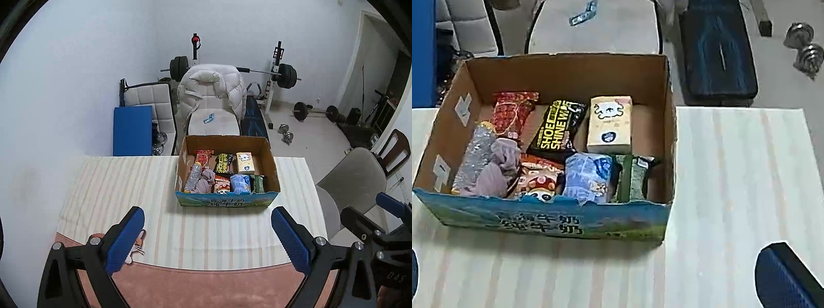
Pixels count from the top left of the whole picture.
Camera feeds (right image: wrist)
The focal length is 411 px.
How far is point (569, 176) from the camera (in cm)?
54.3
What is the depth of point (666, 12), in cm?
141.4
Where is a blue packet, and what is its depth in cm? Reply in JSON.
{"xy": [589, 179], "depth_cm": 54.3}
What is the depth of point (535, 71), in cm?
64.5
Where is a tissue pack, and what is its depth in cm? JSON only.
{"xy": [609, 123], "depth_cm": 59.4}
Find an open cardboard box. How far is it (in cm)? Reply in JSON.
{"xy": [671, 130], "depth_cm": 53.0}
